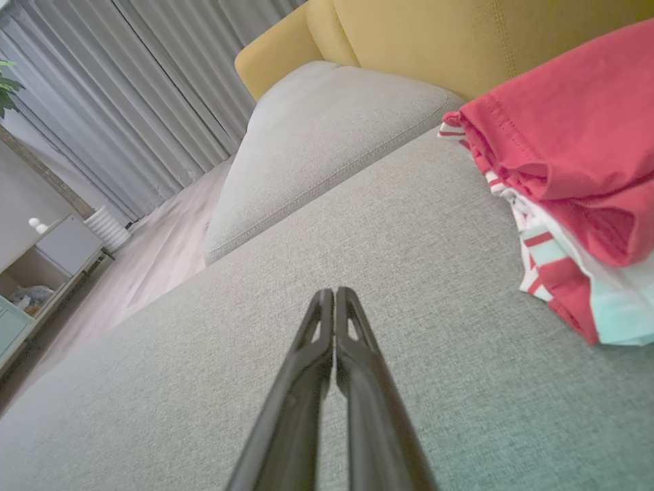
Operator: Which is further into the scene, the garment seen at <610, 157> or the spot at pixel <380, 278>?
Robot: My answer is the spot at pixel <380, 278>.
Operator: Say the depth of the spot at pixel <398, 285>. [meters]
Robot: Looks like 0.203 meters.
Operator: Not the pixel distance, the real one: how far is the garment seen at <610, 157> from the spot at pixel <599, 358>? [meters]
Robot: The distance is about 0.081 meters.
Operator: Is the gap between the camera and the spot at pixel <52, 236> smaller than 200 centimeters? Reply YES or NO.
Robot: NO
